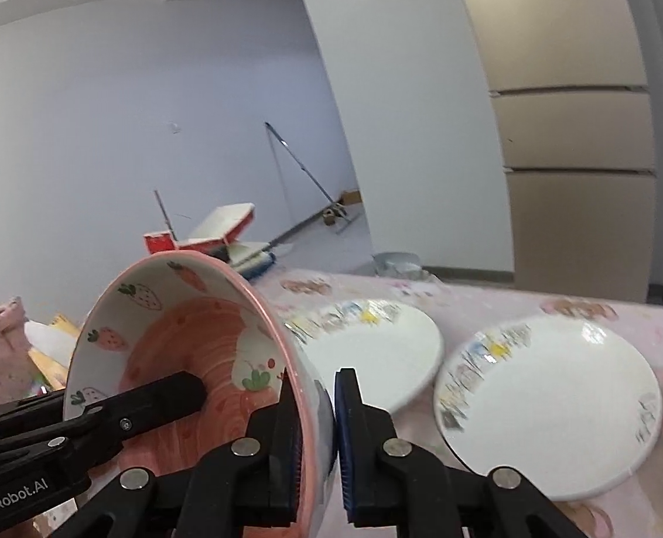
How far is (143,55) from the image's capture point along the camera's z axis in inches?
80.14

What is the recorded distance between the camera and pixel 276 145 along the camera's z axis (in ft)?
10.15

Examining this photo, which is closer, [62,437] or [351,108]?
[62,437]

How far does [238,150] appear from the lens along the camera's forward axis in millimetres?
2799

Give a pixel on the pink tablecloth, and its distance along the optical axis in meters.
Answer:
(529,525), 0.051 meters

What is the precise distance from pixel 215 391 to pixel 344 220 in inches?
130.27

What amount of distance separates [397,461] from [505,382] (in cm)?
27.1

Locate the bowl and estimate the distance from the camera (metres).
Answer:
(173,338), 0.135 metres

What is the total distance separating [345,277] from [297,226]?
281.2 centimetres

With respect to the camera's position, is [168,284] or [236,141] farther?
[236,141]

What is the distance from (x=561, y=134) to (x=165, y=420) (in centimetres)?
114.2

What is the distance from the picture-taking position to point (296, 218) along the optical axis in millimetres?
3323

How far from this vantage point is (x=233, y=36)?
2588mm

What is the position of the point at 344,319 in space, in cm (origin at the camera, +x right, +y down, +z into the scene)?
(1.6, 6.3, 44.1)

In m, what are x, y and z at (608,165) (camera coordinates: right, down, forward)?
(0.819, -0.312, 0.795)

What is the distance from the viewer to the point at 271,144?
3.05m

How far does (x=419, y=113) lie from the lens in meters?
1.60

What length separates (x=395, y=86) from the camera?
158.8cm

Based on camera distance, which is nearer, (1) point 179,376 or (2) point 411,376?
(1) point 179,376
